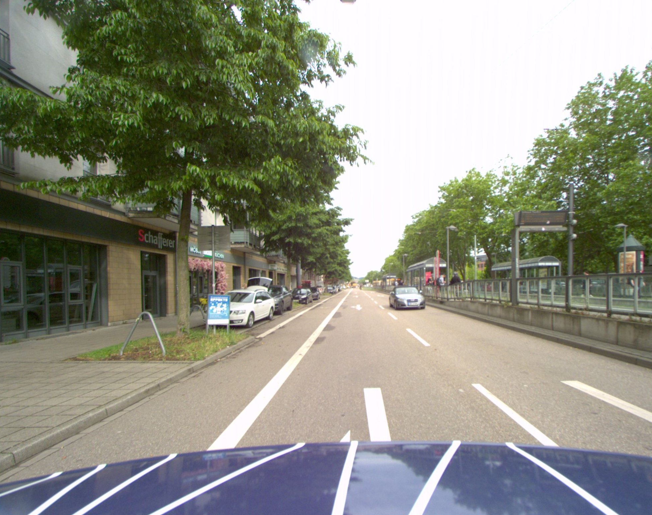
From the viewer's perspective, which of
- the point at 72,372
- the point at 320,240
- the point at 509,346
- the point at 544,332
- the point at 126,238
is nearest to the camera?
the point at 72,372

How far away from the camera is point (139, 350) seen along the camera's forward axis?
25.8 feet

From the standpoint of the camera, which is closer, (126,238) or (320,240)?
(126,238)

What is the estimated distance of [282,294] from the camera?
17872 mm

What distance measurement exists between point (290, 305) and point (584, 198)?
32.1m

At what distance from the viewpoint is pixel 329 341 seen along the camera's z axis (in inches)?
356

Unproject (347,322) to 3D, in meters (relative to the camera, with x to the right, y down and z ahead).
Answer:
(1.06, 2.99, 13.63)

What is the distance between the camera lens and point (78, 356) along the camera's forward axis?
7.47 metres

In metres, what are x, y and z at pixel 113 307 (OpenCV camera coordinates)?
(-7.77, 1.93, 11.87)

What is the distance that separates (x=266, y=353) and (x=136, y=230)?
8.76 m

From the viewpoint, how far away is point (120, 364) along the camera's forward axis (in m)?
6.66

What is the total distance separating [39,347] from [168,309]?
6387 millimetres

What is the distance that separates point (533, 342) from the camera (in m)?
7.26

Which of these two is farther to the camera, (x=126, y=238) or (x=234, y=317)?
(x=126, y=238)

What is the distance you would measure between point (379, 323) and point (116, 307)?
1009 centimetres

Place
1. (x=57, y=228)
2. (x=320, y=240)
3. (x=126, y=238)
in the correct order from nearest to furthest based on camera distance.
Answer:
(x=57, y=228), (x=126, y=238), (x=320, y=240)

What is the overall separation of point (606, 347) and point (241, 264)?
2257 cm

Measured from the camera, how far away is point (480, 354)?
6448 mm

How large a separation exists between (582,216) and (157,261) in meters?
39.5

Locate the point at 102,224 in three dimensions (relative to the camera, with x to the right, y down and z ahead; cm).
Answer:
(-770, -107, 1160)

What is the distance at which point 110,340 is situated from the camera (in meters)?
9.61

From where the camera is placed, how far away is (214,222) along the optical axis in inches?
813

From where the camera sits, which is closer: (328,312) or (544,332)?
(544,332)
